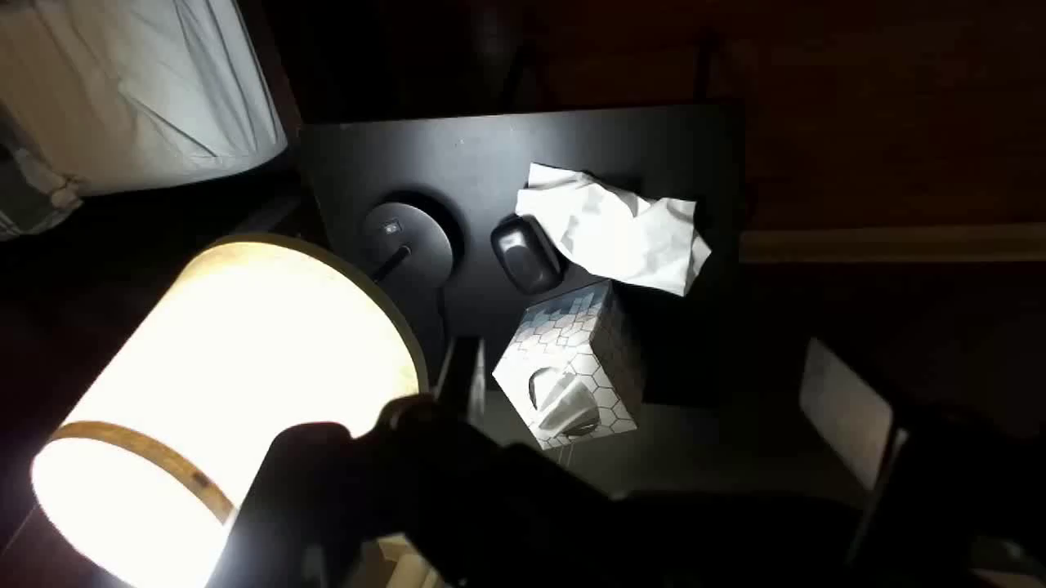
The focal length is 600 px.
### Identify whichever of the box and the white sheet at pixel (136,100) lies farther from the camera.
white sheet

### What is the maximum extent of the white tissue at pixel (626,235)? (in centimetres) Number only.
20.7

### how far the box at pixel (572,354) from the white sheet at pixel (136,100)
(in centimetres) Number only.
68.9

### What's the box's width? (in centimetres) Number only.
15.6

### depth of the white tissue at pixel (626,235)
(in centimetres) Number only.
62.1

